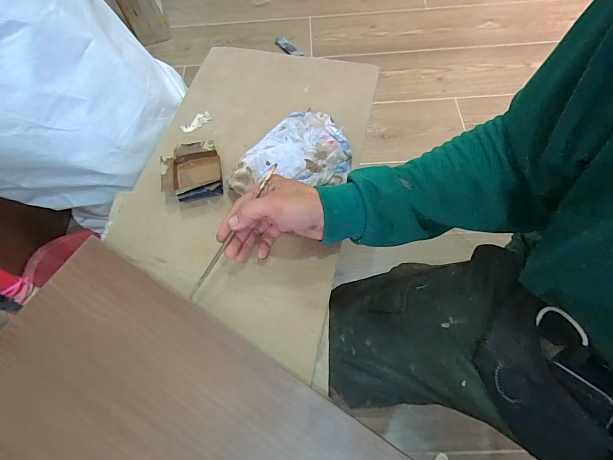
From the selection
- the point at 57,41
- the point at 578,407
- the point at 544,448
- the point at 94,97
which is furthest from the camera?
the point at 94,97

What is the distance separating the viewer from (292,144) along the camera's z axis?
0.479m

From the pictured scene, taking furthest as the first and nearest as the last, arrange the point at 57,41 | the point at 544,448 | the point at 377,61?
the point at 377,61 → the point at 57,41 → the point at 544,448

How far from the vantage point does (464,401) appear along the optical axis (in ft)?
1.459

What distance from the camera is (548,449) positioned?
0.369 meters

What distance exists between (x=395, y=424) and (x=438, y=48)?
102.6 centimetres

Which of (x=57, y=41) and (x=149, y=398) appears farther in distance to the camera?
(x=57, y=41)

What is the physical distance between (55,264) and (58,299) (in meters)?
0.412

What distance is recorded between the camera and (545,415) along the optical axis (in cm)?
36.1

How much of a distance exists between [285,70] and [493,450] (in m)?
0.736

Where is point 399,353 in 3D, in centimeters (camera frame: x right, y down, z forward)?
(13.2, 17.2, 50.1)

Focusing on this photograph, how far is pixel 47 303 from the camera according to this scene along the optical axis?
0.396m

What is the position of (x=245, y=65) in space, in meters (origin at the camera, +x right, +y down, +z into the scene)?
(-0.103, -0.282, 0.569)

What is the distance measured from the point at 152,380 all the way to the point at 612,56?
478mm

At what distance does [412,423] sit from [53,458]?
0.543 meters

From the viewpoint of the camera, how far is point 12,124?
431mm

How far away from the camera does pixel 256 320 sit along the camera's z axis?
39.6 cm

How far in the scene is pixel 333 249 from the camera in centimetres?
42.7

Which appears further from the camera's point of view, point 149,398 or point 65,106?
point 65,106

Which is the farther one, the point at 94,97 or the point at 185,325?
the point at 94,97

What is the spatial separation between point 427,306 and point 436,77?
0.781 m

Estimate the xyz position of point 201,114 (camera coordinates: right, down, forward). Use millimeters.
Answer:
(-163, -182, 527)

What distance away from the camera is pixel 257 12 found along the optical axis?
1.150 meters
